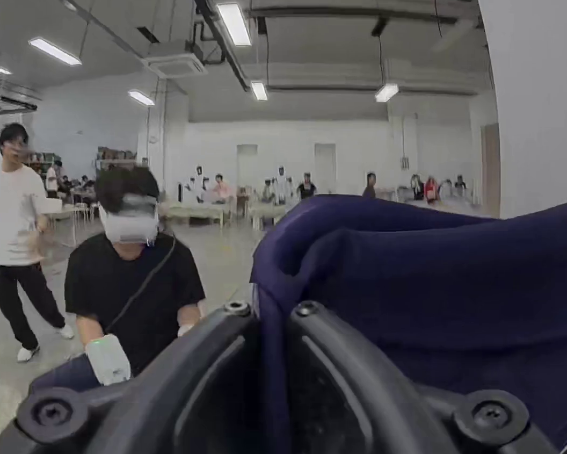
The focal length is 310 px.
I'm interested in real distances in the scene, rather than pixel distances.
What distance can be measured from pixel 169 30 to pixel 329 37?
14.878 feet

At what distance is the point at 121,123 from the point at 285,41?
19.178 ft

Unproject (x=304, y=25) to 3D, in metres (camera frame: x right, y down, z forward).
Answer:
(0.582, -5.246, 6.802)

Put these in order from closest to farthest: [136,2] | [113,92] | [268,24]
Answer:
[136,2] < [268,24] < [113,92]

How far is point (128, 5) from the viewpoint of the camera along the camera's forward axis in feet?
16.807

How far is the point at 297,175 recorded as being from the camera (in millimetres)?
8667

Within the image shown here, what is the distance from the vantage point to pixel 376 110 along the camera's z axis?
27.731ft

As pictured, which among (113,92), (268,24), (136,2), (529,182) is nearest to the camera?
(529,182)

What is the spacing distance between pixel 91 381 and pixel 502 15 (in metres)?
2.171

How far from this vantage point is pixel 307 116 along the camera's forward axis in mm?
8432

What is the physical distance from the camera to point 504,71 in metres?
0.935

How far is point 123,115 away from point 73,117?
6.709 feet

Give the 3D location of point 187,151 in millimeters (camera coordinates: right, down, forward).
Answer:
(-2863, -2158, 8533)

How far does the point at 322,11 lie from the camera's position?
3.548m

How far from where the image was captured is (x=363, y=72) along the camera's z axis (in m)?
8.970

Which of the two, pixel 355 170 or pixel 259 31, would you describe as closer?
pixel 259 31

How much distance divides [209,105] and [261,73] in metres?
2.156

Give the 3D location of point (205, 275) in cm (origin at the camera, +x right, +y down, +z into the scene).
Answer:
(-101.0, 66.7, 395.7)

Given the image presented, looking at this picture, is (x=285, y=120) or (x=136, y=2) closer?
(x=136, y=2)

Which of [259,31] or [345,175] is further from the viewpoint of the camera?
[345,175]

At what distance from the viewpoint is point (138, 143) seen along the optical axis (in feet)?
28.482

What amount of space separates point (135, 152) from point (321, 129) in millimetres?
5880

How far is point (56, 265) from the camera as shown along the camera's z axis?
3749 mm
